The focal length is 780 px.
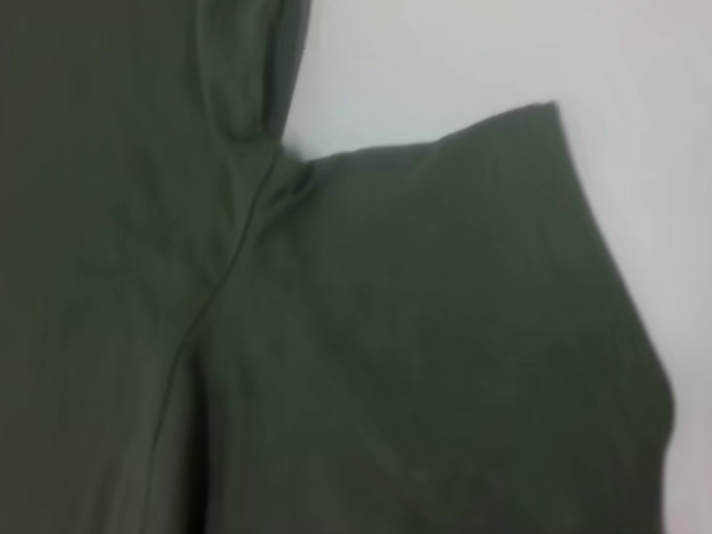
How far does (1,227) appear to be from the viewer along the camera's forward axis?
290mm

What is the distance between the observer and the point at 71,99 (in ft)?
0.983

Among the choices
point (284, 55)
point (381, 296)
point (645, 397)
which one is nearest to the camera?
point (645, 397)

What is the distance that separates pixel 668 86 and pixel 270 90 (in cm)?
12.5

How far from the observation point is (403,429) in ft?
0.726

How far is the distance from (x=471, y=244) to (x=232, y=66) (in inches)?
4.17

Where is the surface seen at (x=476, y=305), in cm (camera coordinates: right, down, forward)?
(3.5, 1.1, 22.5)

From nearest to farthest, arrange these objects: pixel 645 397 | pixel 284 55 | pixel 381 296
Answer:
pixel 645 397, pixel 381 296, pixel 284 55

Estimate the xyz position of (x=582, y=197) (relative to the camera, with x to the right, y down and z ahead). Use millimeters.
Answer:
(64, -20, 223)

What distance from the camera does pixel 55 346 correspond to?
0.267 m

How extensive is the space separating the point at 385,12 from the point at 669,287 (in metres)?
0.129

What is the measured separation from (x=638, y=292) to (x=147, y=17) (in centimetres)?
20.4

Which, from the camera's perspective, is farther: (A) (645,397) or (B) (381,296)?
(B) (381,296)

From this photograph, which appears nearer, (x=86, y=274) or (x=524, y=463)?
(x=524, y=463)

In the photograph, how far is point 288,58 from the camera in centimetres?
27.1

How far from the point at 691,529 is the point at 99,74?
0.249 m

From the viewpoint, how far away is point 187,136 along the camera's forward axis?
0.272m

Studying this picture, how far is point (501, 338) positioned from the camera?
0.220m

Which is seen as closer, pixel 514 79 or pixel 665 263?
pixel 665 263

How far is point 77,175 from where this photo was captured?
286mm

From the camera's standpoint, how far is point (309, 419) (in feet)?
0.760

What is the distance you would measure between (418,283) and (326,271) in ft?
0.099

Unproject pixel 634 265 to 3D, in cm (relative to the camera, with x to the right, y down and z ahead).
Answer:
(7.5, 0.0, 21.4)
